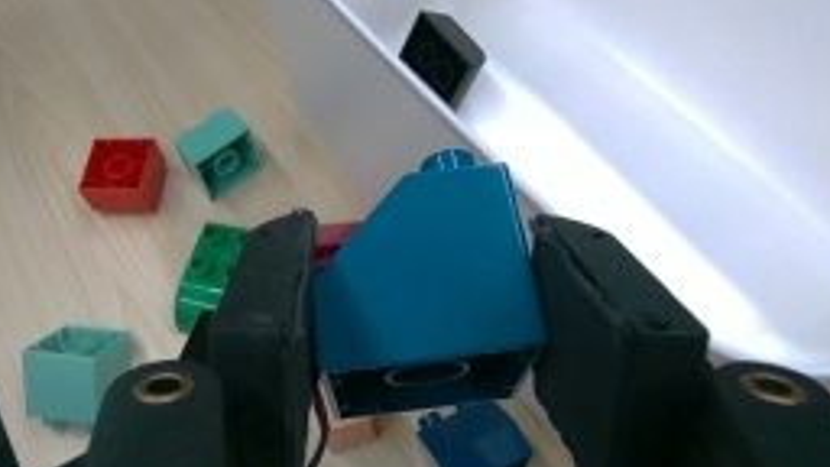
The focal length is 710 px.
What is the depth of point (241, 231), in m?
0.31
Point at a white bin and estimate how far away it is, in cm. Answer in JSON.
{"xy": [750, 4], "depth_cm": 29.3}
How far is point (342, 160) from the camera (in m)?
0.31
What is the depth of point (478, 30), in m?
0.38
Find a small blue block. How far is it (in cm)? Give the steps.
Position in the image: (474, 442)
Edge pixels: (436, 463), (515, 425)
Apparent span = √((515 − 436)² + (463 − 425)²) = 88 px
True span ≈ 3.1 cm
Distance from the camera = focal length × true span ÷ apparent span = 710 × 3.1 ÷ 88 = 25.0 cm
